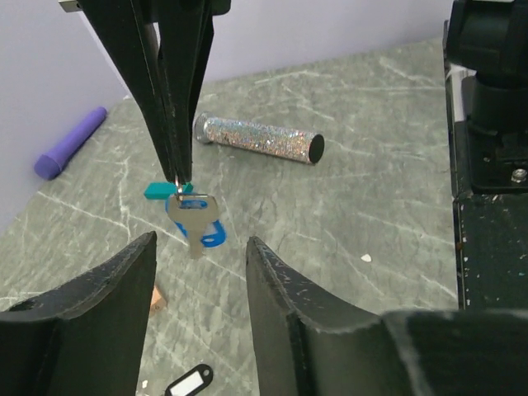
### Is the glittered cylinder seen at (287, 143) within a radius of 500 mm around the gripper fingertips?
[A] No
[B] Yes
B

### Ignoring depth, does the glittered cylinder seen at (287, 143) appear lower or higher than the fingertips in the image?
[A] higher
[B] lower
A

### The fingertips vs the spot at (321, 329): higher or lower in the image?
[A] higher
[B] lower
A

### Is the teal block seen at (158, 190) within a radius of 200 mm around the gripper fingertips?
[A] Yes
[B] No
B

